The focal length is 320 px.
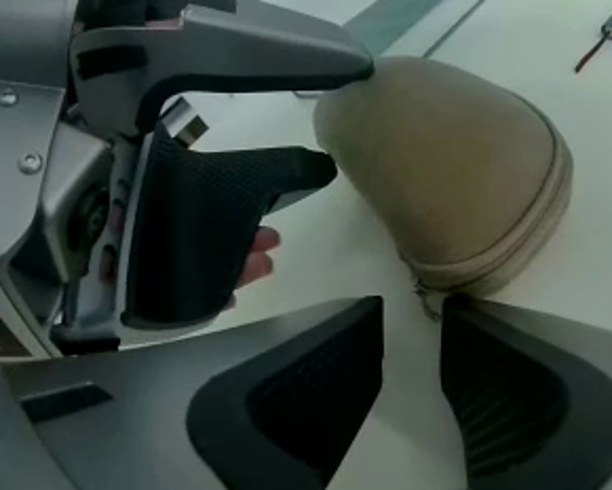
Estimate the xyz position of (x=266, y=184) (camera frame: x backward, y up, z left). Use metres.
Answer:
(-0.154, 0.027, 0.019)

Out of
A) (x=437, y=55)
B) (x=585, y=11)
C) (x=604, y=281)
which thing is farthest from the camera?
(x=437, y=55)

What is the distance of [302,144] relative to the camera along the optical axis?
282mm

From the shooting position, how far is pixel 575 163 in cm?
10.1

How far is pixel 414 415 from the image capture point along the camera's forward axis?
10.7 cm

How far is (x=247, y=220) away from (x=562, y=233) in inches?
4.99

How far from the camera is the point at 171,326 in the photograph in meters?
0.12

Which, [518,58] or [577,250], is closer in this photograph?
[577,250]

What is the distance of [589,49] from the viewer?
11.4cm

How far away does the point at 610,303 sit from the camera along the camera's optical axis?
0.246ft

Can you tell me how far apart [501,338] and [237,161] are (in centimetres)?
13.0

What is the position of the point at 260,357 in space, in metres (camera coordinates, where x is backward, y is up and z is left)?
(-0.087, -0.028, 0.012)

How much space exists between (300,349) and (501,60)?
21.5 centimetres

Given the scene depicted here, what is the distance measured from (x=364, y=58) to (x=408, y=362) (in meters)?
0.12

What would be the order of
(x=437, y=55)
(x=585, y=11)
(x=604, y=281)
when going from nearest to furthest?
(x=604, y=281), (x=585, y=11), (x=437, y=55)

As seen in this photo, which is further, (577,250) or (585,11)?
(585,11)

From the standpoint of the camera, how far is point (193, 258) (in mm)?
129

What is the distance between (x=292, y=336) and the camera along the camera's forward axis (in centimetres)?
9.6

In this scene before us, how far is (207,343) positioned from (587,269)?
0.12 m

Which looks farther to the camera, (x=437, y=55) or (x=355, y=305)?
(x=437, y=55)

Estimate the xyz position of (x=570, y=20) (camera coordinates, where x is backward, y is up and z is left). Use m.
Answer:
(-0.136, 0.155, -0.184)

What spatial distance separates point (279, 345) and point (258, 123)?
0.36 metres

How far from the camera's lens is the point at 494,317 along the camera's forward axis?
81 millimetres
